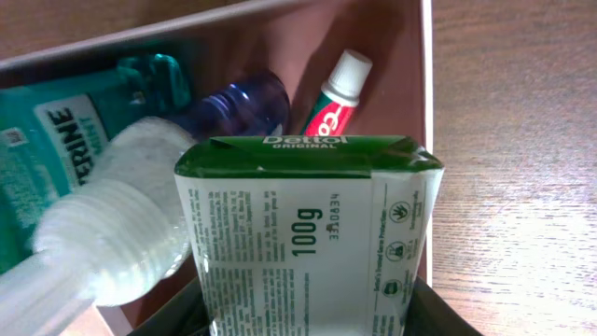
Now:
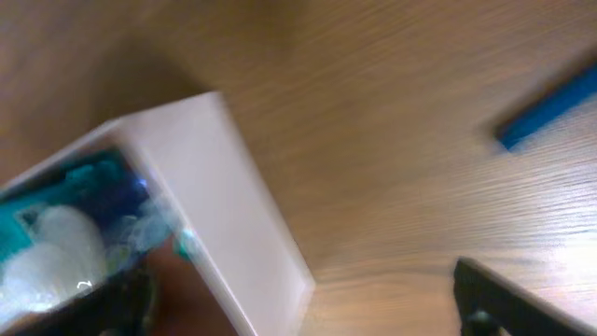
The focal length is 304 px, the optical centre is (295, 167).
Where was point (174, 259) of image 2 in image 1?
hidden
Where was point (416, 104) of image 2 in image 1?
out of view
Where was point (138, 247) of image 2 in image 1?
hidden
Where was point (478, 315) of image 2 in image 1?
on the gripper
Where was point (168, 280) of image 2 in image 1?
hidden
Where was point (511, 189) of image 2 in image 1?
out of view
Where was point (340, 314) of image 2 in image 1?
hidden
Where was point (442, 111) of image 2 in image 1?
out of view
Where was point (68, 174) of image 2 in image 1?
[118, 69]
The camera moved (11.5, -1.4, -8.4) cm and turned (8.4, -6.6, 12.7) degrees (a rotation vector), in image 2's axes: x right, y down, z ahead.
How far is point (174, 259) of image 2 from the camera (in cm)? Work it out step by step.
Match in image 1: hidden, so can't triangulate
Depth by eye ≈ 32.4 cm
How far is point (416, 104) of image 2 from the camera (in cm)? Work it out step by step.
Match in image 1: out of view, so can't triangulate
Depth by eye ≈ 19.5 cm
